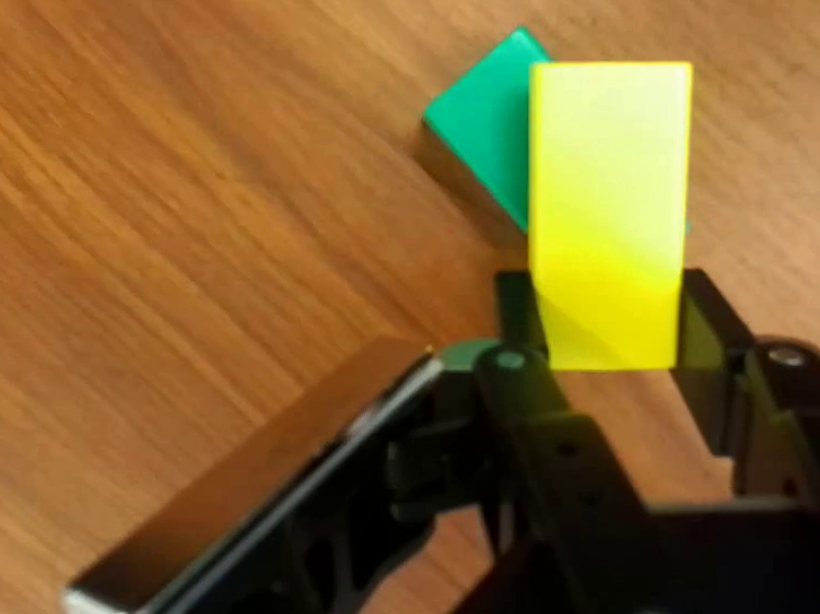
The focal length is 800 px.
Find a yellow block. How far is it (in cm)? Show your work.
Position in the image: (609, 109)
Edge pixels: (608, 370), (611, 64)
Span in pixels = sqrt((611 - 608)^2 + (370 - 64)^2) = 306 px
Actual span: about 5.9 cm
Distance = focal length * actual span / span in pixels = 800 * 5.9 / 306 = 15.4 cm
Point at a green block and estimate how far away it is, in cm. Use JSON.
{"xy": [478, 115], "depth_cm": 17.7}
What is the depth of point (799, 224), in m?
0.218
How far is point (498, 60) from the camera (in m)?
0.176
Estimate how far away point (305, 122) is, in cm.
20.4
